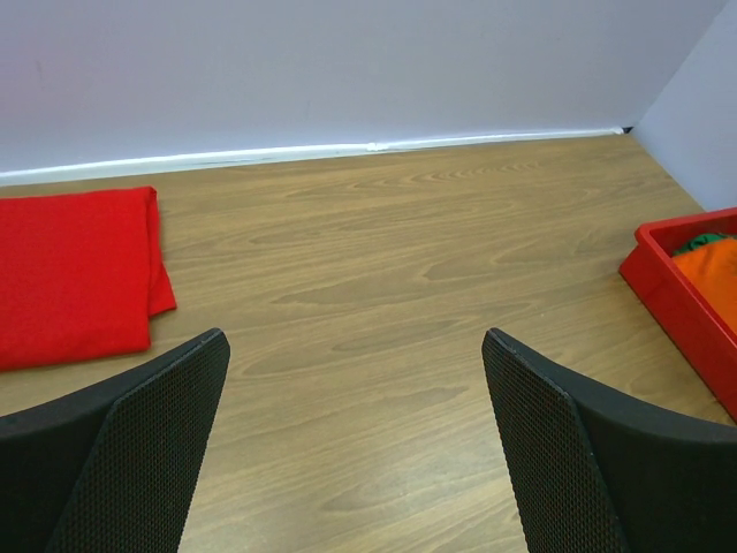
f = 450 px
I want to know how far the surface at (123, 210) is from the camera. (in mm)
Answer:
approx. 508 millimetres
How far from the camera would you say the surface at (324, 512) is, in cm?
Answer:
approx. 39.4 centimetres
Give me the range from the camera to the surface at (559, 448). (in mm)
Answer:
approx. 91 millimetres
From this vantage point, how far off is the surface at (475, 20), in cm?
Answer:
approx. 60.1 centimetres
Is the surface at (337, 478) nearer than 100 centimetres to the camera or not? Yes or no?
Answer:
yes
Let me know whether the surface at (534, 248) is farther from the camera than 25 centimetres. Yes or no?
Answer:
yes
